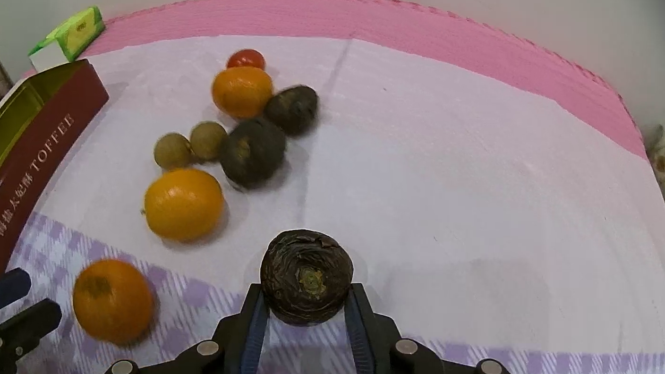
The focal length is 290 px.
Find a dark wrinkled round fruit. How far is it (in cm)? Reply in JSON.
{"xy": [305, 271], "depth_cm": 10.9}
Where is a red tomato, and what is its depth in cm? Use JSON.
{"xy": [253, 58], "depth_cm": 19.3}
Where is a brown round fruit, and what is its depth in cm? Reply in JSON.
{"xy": [208, 135], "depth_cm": 15.7}
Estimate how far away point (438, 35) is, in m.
0.254
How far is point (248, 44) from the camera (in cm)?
24.8
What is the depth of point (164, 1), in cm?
36.3
